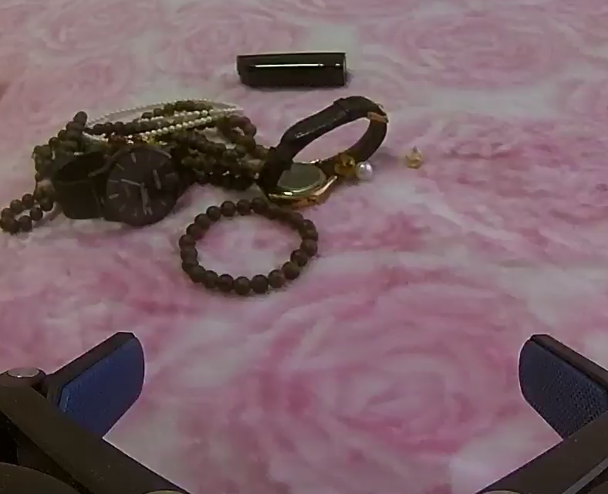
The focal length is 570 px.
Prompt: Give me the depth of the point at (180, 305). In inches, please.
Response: 9.6

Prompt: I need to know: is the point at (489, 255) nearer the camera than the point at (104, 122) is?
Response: Yes.

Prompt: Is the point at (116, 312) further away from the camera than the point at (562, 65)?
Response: No.

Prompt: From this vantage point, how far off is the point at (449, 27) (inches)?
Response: 15.4

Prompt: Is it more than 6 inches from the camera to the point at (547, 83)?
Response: Yes.

